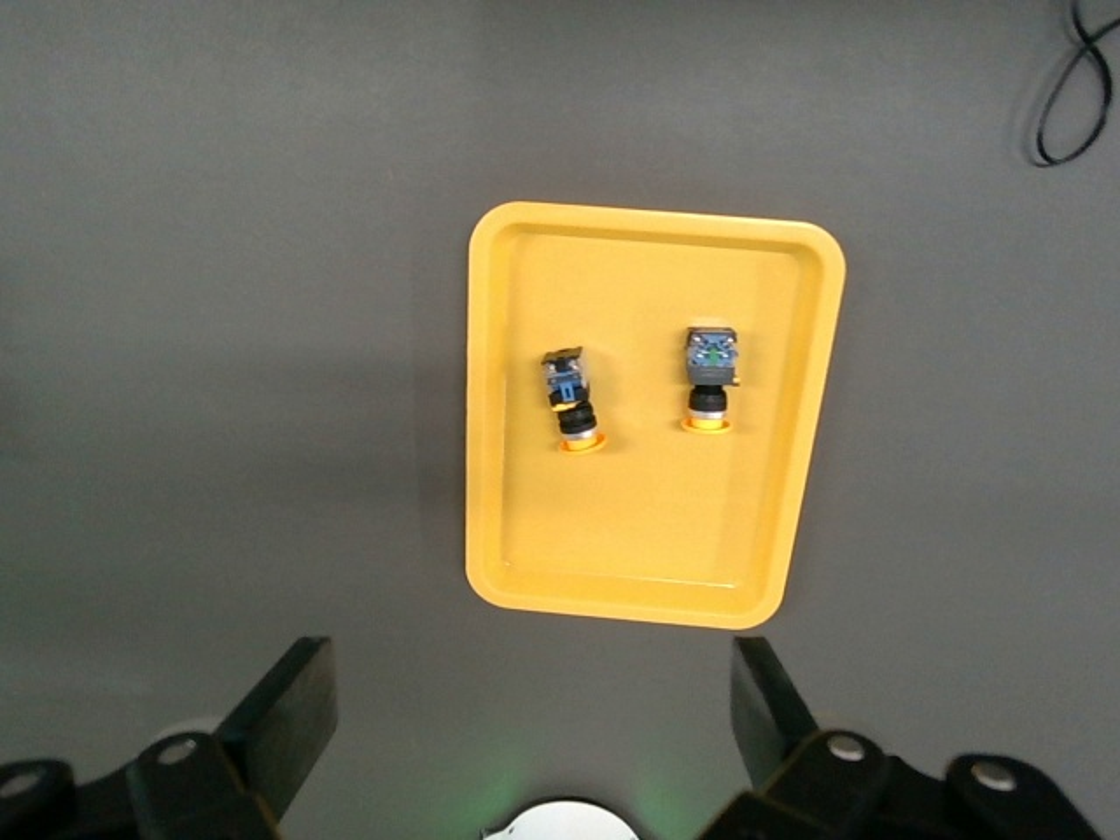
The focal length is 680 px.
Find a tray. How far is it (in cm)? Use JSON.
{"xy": [646, 552], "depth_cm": 58.6}
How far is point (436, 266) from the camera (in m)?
0.520
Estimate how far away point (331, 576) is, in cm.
62.2
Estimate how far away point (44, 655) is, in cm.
68.0
